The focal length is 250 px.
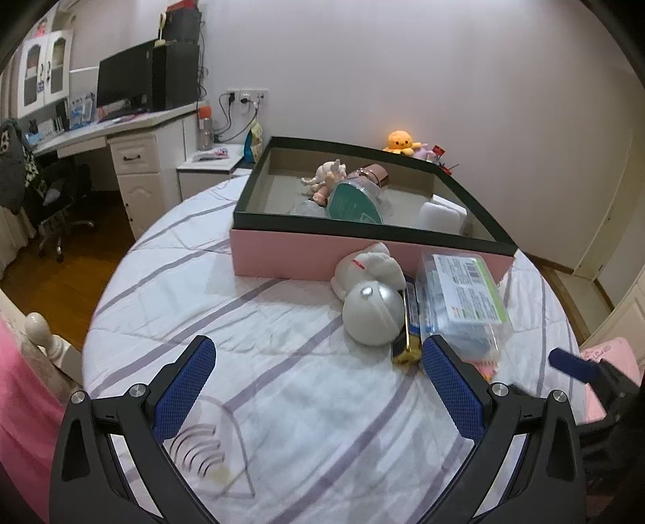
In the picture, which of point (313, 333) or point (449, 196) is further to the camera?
point (449, 196)

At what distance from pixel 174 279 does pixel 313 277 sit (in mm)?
119

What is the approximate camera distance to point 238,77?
1.051 m

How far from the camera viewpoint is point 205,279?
19.0 centimetres

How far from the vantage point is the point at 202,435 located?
0.103 m

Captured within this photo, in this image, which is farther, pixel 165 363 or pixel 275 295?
pixel 275 295

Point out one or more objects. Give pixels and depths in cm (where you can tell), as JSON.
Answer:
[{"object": "teal-lidded jar", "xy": [355, 201], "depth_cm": 23.6}, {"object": "doll", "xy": [326, 177]}, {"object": "smooth silver ball", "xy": [372, 312], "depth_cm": 14.8}]

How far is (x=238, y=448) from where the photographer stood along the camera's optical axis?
0.102 meters

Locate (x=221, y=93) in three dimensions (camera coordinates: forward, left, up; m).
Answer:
(1.107, 0.545, 0.990)

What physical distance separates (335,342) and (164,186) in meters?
1.164

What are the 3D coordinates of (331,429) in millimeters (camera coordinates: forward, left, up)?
(119, -8, -93)

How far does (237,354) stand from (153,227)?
189 millimetres

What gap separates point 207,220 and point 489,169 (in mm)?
1774

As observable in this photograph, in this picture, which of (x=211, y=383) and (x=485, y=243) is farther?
(x=485, y=243)

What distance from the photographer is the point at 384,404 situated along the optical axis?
0.440 ft

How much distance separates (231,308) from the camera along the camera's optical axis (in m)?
0.173

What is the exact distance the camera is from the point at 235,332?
15.9 centimetres

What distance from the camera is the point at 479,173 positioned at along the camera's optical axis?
4.373 ft
